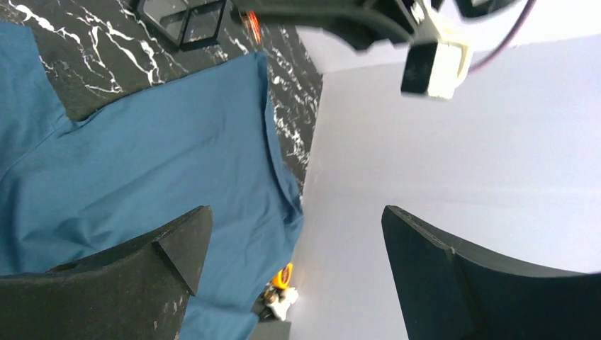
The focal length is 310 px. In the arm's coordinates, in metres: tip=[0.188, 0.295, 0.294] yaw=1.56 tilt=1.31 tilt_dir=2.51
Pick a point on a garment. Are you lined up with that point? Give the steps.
Garment: pixel (173, 151)
Where the gripper would land if lowered straight down: (9, 200)
Error right in the picture ~ 0.181 m
Error up in the picture ~ 0.058 m
Picture right, in the arm's axes = (cos(yaw), sin(yaw)) = (cos(1.56), sin(1.56)) = (0.011, 1.000)
Picture up, in the arm's axes = (-sin(yaw), cos(yaw)) = (-1.000, 0.011)
Move = error right * picture right + error up * picture up = 0.181 * (0.011, 1.000) + 0.058 * (-1.000, 0.011) = (-0.056, 0.182) m
Target = tip + move = (0.188, 0.295) + (-0.056, 0.182) = (0.132, 0.477) m
Length of the move = sqrt((-0.056)**2 + 0.182**2) = 0.190 m
Lined up (within 0.02 m)? 0.190 >= 0.02, so no
